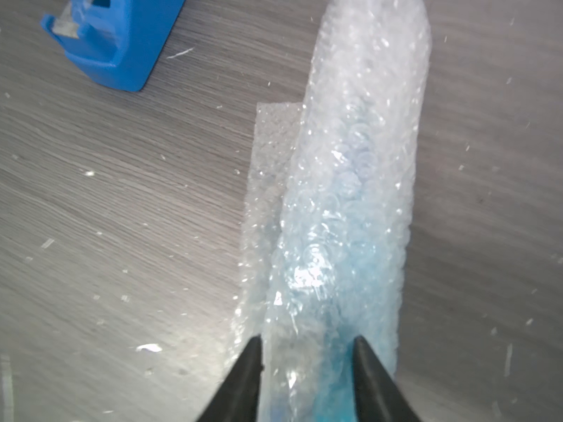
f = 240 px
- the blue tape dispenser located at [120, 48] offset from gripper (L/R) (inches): 5.5 left
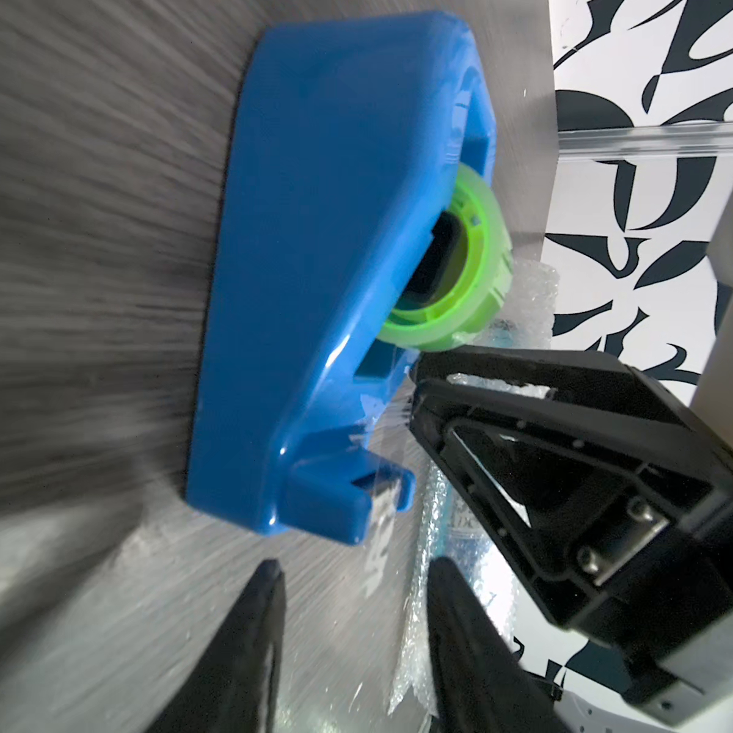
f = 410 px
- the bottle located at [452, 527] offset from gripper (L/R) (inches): 3.0 right
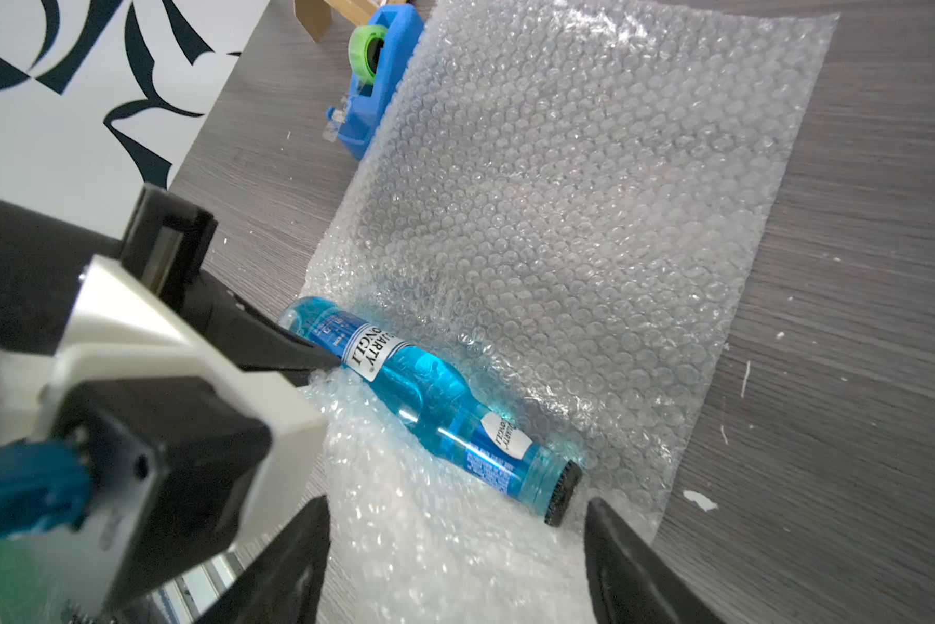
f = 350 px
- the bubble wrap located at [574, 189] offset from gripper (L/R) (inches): 2.7 right
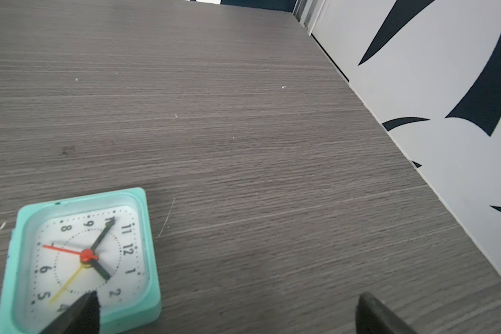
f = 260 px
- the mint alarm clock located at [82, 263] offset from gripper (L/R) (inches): 2.8 left
